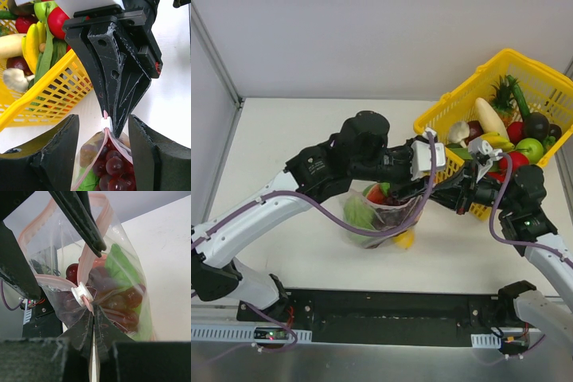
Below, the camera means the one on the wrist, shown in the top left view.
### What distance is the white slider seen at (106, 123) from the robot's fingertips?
36 mm

